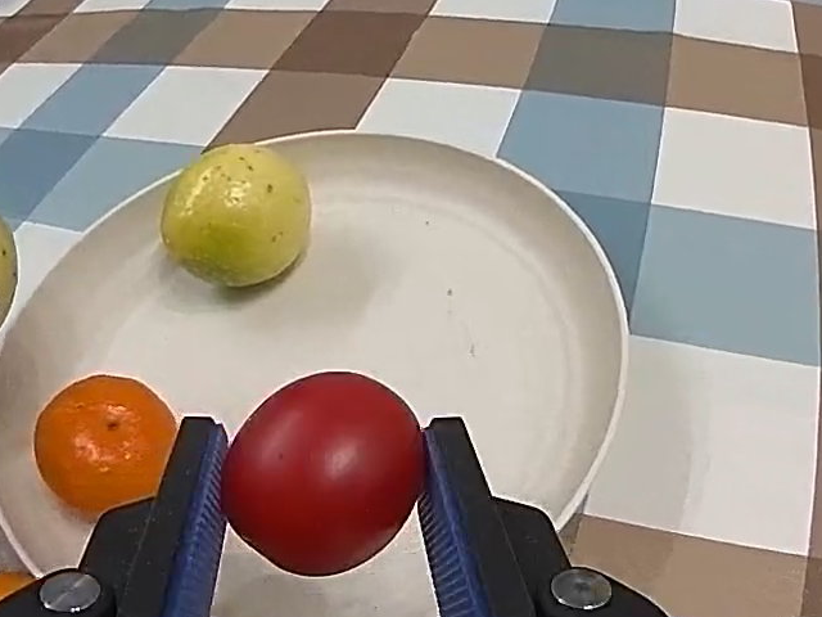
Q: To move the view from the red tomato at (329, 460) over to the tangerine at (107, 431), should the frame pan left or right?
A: Left.
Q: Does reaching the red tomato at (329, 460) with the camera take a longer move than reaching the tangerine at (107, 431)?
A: No.
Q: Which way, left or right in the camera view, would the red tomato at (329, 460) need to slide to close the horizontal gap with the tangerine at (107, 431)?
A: Left.
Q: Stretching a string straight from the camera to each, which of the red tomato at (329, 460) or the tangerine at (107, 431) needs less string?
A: The red tomato.
